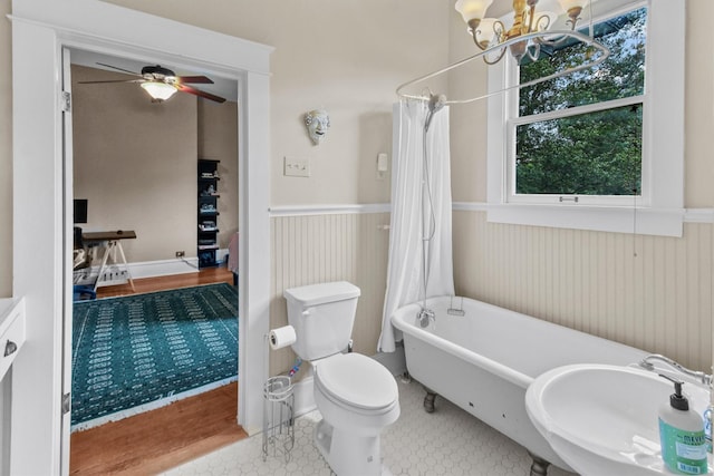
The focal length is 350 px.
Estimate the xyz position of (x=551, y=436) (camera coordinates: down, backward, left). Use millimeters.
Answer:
(610, -1085, -598)

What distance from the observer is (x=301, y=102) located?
201cm

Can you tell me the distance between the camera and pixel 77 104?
4.88 meters

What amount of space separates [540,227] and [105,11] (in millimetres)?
2459

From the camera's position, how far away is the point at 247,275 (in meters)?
1.90

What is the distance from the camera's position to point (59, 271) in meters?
1.46

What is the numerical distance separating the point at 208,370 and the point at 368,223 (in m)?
1.54

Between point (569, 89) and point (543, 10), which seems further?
point (569, 89)

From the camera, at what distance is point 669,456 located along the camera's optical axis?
95 centimetres

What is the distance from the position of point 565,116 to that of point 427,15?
4.03ft

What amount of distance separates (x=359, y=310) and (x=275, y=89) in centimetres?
145

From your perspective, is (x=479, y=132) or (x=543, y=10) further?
(x=479, y=132)

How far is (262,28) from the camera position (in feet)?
6.13

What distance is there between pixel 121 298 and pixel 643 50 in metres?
5.12

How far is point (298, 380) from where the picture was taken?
211 centimetres

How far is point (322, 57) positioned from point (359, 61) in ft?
0.91

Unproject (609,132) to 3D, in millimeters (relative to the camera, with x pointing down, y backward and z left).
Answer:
(-588, -1961, -1402)

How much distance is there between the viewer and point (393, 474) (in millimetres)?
1641

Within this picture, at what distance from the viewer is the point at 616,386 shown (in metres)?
1.44

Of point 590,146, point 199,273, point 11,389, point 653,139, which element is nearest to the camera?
point 11,389

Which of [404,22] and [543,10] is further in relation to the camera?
[404,22]

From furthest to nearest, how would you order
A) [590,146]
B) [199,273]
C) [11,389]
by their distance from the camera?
[199,273]
[590,146]
[11,389]

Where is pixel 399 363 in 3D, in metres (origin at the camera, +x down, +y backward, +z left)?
(0.91, -2.55, -0.31)
